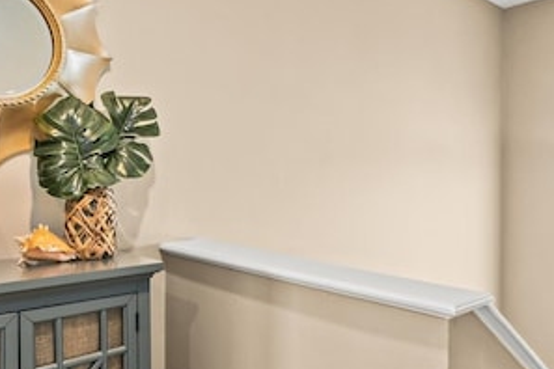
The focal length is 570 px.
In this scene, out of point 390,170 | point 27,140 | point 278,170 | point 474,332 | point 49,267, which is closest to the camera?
point 474,332

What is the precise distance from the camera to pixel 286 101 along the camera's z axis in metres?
2.56

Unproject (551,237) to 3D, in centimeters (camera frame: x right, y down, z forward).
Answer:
(183, 35, 388)

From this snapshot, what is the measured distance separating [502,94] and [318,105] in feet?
6.43

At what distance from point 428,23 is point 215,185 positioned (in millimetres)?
1884

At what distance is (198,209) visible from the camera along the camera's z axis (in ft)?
7.21

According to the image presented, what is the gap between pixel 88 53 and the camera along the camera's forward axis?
6.04 ft

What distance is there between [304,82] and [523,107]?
2.06m

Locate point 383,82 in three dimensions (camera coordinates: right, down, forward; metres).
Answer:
(0.57, -0.56, 3.11)

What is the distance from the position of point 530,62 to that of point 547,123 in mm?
442

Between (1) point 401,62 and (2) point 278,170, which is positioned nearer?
(2) point 278,170

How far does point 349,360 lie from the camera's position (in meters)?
1.36

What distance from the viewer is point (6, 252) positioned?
1.70 m

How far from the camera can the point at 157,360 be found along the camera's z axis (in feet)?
6.61

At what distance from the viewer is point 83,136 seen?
5.18ft

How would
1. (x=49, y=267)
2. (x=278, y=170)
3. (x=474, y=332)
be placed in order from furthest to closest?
(x=278, y=170) → (x=49, y=267) → (x=474, y=332)

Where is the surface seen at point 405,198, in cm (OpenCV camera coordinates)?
(73, 7, 328)

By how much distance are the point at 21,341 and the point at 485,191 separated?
3.37 metres

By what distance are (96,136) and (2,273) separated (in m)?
0.44

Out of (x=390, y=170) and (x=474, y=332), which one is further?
(x=390, y=170)

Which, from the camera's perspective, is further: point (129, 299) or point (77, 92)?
point (77, 92)

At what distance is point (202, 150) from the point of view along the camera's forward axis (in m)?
2.21

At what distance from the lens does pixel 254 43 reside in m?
2.41
